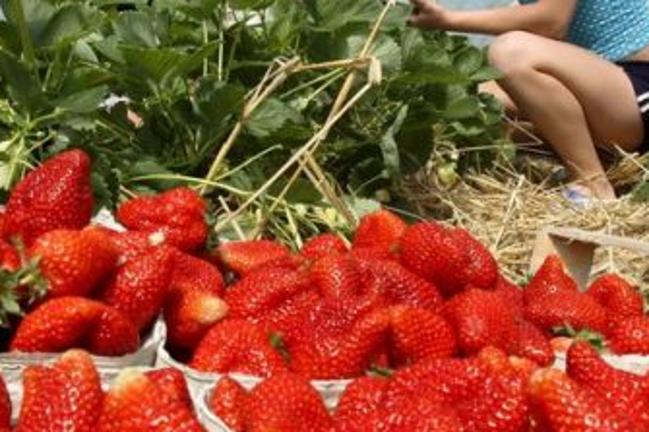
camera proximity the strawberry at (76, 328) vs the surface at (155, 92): The strawberry at (76, 328)
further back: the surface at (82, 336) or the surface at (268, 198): The surface at (268, 198)
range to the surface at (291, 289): 67.8 centimetres
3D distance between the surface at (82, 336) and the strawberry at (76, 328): 0.7 centimetres
